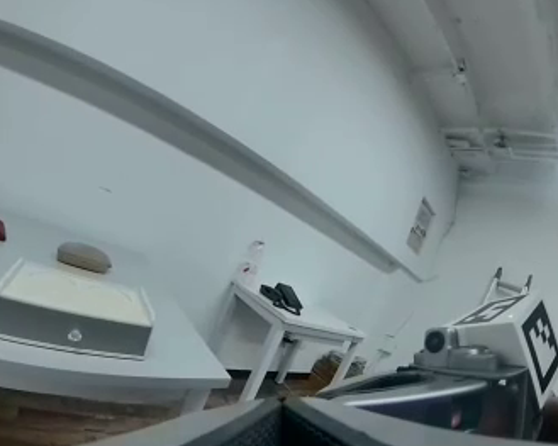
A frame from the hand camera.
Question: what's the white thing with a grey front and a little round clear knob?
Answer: a small drawer box

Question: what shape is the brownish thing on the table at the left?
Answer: it's a rounded oval.

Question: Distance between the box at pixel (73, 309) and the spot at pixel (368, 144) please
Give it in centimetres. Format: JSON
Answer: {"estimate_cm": 204}

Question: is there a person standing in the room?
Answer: no, there's nobody in view.

